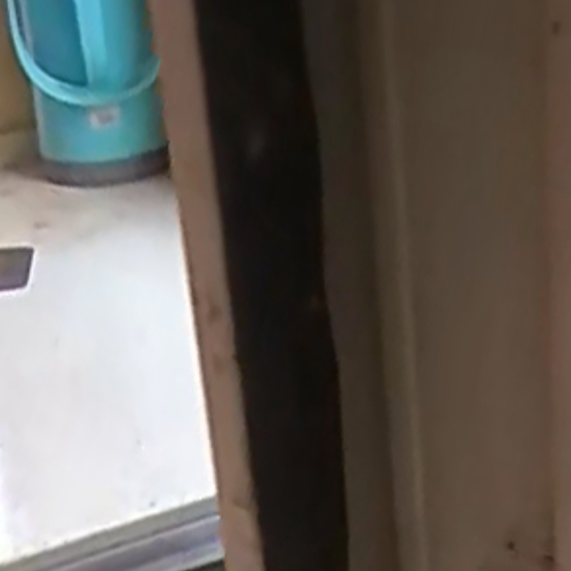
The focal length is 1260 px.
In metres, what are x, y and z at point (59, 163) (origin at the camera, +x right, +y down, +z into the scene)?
(-0.258, -0.139, 1.436)

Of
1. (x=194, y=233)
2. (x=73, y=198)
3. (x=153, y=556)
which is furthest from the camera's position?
(x=73, y=198)

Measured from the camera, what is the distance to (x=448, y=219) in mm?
107

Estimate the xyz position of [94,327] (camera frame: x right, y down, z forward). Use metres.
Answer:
(-0.182, 0.040, 1.208)

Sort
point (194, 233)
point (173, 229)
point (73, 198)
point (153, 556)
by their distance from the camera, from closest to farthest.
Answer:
point (194, 233)
point (153, 556)
point (173, 229)
point (73, 198)

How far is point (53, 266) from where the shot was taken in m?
1.26

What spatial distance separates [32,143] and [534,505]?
1380 millimetres

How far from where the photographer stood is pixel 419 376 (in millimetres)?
122

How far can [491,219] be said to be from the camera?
10.4 centimetres

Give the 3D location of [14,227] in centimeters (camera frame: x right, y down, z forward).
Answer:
(-28.4, -6.1, 132.4)

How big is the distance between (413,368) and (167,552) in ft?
2.35

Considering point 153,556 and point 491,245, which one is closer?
point 491,245

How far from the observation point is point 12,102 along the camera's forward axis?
1.45 m

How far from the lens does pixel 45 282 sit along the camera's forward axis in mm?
1247

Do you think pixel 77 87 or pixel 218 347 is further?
pixel 77 87

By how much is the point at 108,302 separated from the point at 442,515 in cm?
109.0

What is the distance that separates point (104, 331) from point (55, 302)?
0.07 m

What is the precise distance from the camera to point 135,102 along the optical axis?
133.7 cm

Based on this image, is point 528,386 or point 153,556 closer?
point 528,386

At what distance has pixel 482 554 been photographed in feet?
0.43

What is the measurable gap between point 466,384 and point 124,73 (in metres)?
1.24

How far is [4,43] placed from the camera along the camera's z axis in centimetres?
141.0
